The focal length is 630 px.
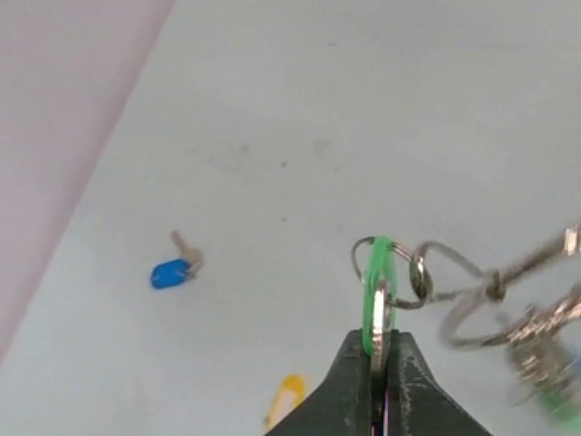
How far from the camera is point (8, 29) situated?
0.611 meters

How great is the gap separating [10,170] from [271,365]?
34.4 centimetres

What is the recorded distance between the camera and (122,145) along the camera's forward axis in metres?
0.673

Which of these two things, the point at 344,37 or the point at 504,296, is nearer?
the point at 504,296

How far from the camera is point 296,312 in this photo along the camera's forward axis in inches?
18.50

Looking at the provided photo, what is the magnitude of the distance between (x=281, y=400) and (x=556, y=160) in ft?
0.823

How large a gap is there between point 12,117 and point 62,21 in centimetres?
10.1

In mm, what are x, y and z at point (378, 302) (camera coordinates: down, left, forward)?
(16, -17, 120)

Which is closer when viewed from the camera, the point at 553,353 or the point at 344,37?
the point at 553,353

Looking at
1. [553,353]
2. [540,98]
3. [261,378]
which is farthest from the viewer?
[261,378]

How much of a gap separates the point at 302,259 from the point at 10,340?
0.388 m

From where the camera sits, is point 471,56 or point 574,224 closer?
point 574,224

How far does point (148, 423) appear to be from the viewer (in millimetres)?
538

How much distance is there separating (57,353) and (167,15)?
0.357 metres

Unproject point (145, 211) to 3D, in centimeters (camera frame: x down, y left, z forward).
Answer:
(-0.5, 13.2, 62.0)

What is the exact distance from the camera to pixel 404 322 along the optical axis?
40.8cm

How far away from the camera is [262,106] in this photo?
558 mm

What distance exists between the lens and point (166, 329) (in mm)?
557

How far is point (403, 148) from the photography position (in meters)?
0.450

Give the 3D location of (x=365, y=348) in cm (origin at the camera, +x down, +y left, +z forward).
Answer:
(2.6, -1.5, 12.1)

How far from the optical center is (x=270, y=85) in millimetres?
558

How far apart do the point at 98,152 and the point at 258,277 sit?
0.282 meters

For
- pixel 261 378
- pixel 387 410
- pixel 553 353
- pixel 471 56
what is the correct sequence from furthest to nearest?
pixel 261 378 > pixel 471 56 > pixel 553 353 > pixel 387 410
